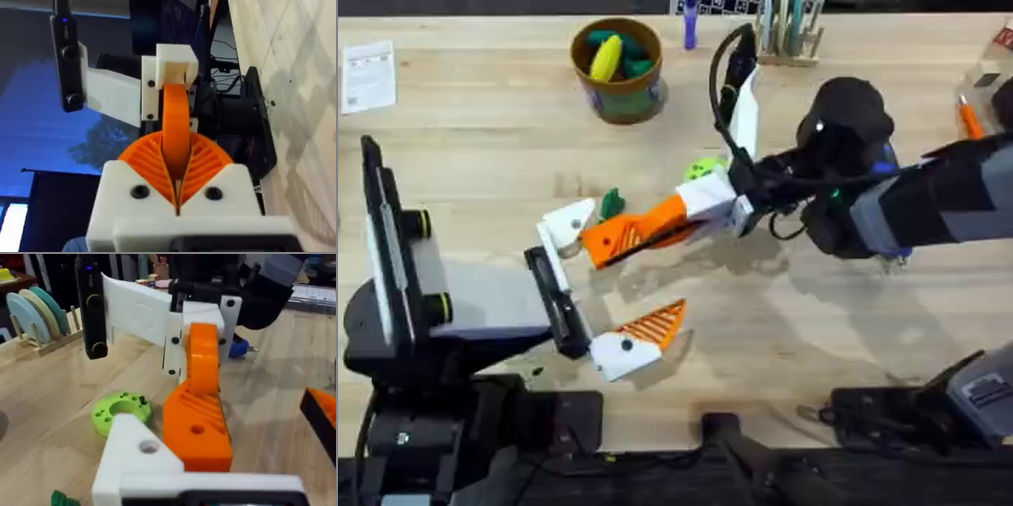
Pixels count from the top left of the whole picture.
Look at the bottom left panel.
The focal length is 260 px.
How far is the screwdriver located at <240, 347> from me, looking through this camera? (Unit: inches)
20.5 inches
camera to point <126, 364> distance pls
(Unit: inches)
21.1 inches
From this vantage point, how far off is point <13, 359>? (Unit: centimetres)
56.4 centimetres
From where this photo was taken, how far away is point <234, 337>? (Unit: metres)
0.526 metres
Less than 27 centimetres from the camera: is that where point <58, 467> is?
no
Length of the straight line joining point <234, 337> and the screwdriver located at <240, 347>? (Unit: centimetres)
2.6 centimetres
